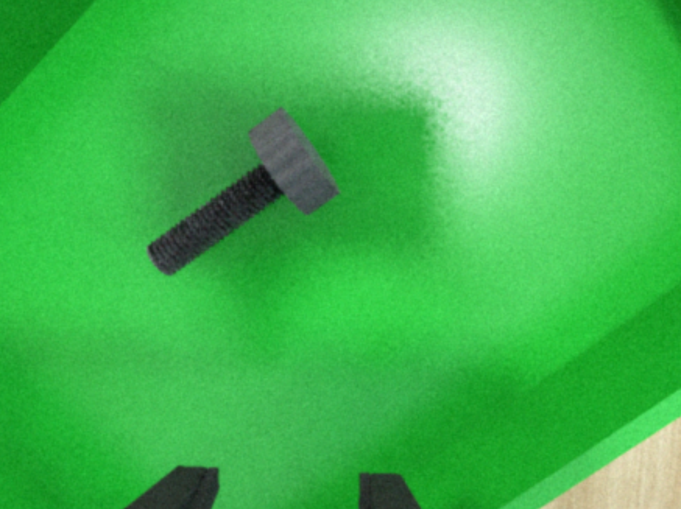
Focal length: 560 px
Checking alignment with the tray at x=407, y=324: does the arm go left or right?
Right
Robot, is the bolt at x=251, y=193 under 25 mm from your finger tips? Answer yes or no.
No
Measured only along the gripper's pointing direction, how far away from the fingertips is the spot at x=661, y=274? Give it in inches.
About 1.1 in
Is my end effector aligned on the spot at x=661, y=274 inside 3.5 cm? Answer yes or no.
No
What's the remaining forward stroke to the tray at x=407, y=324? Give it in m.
About 0.030 m
